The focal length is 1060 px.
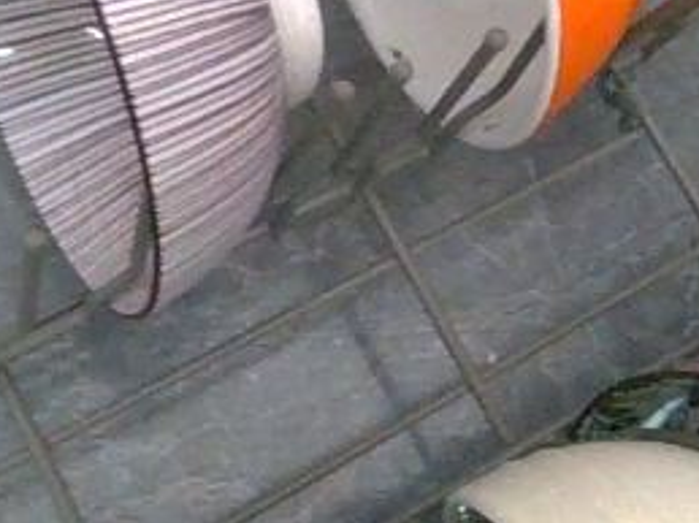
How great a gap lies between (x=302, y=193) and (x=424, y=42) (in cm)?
6.1

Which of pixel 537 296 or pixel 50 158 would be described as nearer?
pixel 50 158

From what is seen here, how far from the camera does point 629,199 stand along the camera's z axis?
0.35 metres

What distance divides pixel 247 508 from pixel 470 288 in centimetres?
9.6

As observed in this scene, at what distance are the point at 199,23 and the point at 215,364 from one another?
14.4cm

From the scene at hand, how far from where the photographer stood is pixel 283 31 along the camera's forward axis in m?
0.22

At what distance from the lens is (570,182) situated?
1.154 feet

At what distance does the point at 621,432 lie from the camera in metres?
0.25

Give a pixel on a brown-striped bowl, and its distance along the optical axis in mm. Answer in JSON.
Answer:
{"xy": [112, 36], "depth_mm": 175}

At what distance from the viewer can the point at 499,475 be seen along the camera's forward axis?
224mm

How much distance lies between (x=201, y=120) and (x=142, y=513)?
0.478 ft

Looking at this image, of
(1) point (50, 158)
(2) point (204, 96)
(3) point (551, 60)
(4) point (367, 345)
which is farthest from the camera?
(4) point (367, 345)

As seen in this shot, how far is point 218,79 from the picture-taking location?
0.19 metres

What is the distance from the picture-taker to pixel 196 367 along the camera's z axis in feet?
1.01

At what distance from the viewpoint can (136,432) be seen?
11.83 inches

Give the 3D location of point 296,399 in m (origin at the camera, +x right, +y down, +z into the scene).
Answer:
(-0.016, 0.040, 0.313)

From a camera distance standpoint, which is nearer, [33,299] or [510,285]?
[33,299]

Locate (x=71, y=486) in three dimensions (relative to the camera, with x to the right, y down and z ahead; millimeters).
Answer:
(-77, 62, 293)
